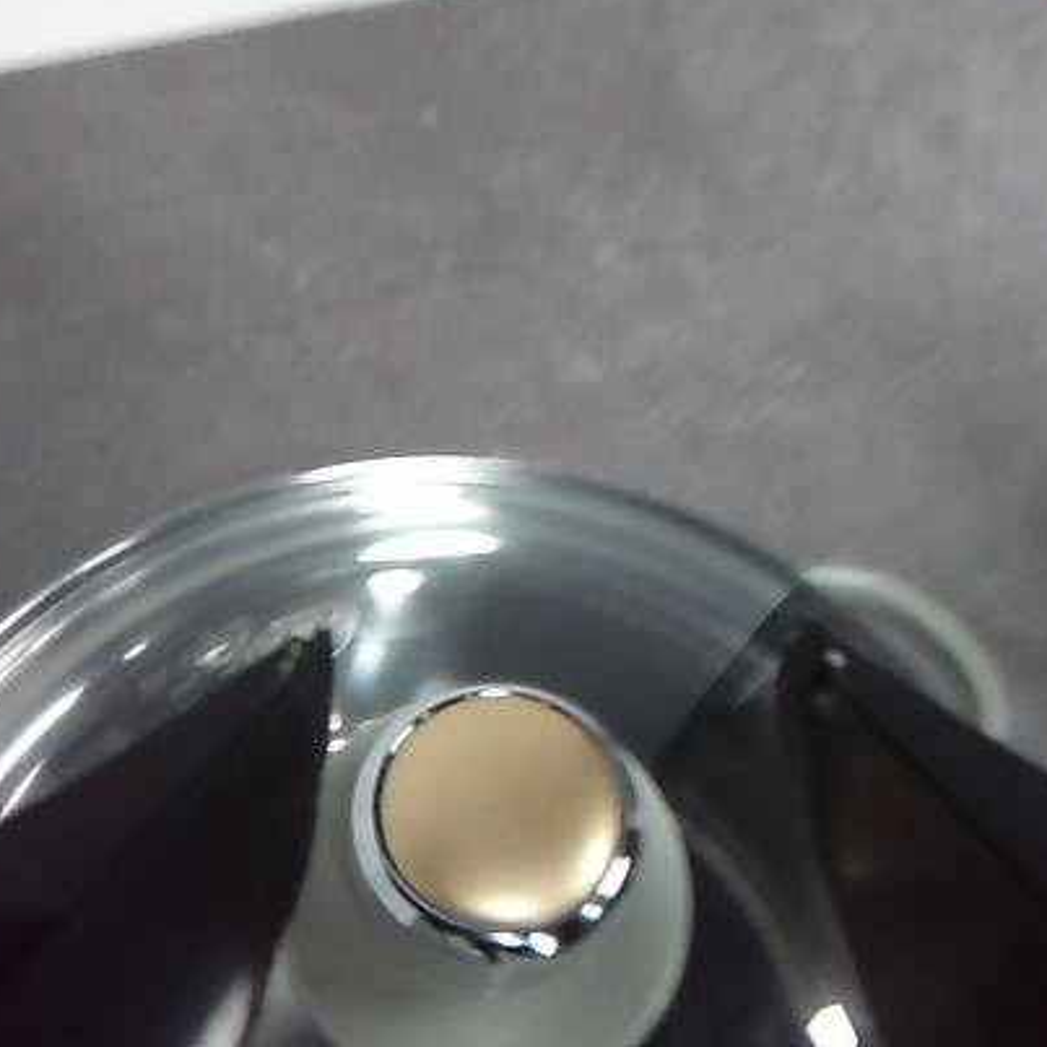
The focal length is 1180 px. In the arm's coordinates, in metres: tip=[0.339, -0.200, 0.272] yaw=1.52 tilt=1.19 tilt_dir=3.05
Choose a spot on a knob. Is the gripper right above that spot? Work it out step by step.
Knob: at (502, 822)
Going straight down, the gripper lands at: (509, 925)
Gap right in the image ≈ -0.002 m
Gap up in the image ≈ 0.016 m
Image right, in the arm's axes = (cos(yaw), sin(yaw)) = (cos(1.52), sin(1.52)) = (0.051, 0.999)
Image up, in the arm's axes = (-sin(yaw), cos(yaw)) = (-0.999, 0.051)
Move = gap right × image right + gap up × image up = -0.002 × (0.051, 0.999) + 0.016 × (-0.999, 0.051) = (-0.016, -0.001) m
Goal = tip + move = (0.339, -0.200) + (-0.016, -0.001) = (0.323, -0.201) m
Distance to move = √((-0.016)² + (-0.001)²) = 0.016 m
Lined up (within 0.02 m)? 0.016 < 0.02, so yes
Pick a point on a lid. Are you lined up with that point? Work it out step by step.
Lid: at (180, 632)
Going straight down, the gripper lands at: (509, 925)
Gap right in the image ≈ -0.075 m
Gap up in the image ≈ 0.090 m
Image right, in the arm's axes = (cos(yaw), sin(yaw)) = (cos(1.52), sin(1.52)) = (0.051, 0.999)
Image up, in the arm's axes = (-sin(yaw), cos(yaw)) = (-0.999, 0.051)
Move = gap right × image right + gap up × image up = -0.075 × (0.051, 0.999) + 0.090 × (-0.999, 0.051) = (-0.094, -0.070) m
Goal = tip + move = (0.339, -0.200) + (-0.094, -0.070) = (0.245, -0.270) m
Distance to move = √((-0.094)² + (-0.070)²) = 0.117 m
Lined up (within 0.02 m)? 0.117 ≥ 0.02, so no
